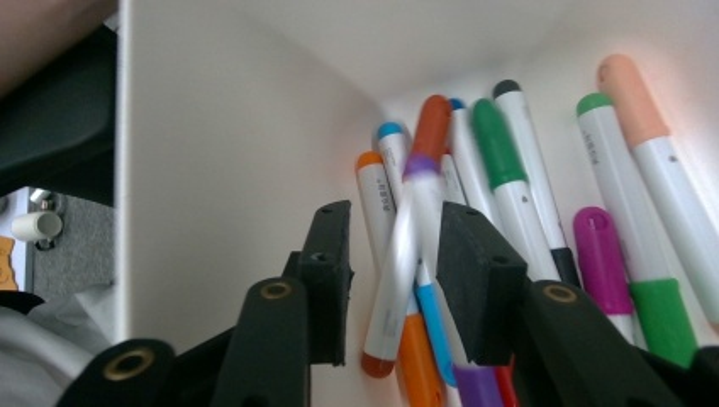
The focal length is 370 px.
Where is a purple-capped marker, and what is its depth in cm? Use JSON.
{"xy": [596, 233], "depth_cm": 15.8}
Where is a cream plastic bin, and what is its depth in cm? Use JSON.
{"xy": [265, 83], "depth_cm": 12.9}
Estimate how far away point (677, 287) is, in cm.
14.8
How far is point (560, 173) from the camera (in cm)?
17.8
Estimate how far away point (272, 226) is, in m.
0.101
